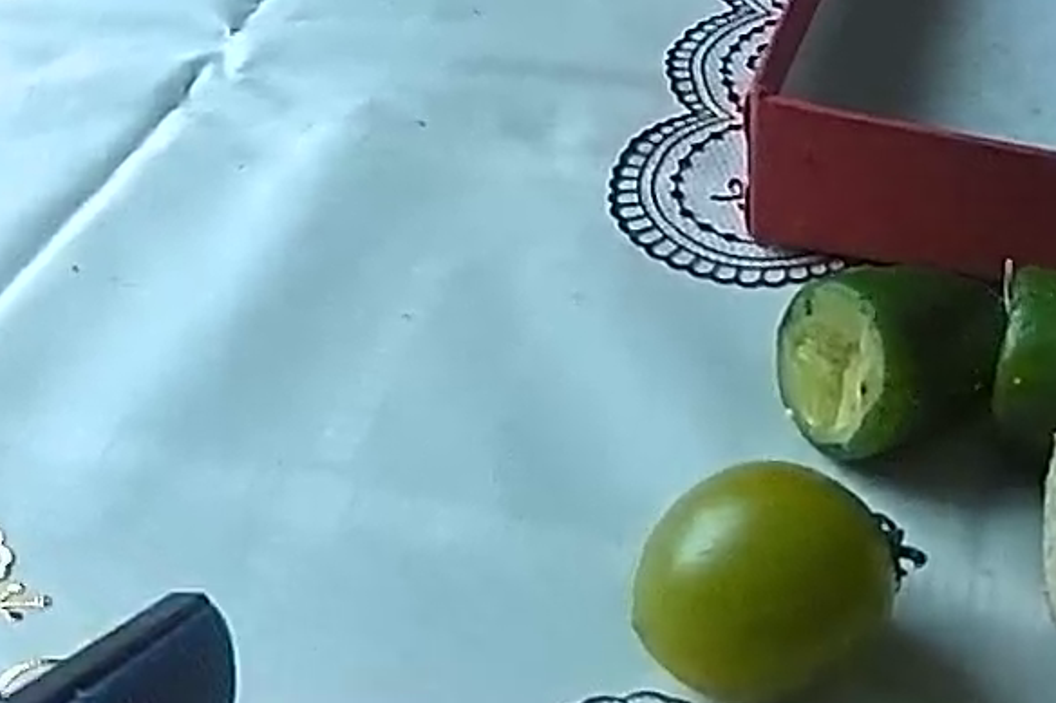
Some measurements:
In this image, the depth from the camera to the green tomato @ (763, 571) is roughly 17 centimetres.
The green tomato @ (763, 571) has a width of 3 centimetres.
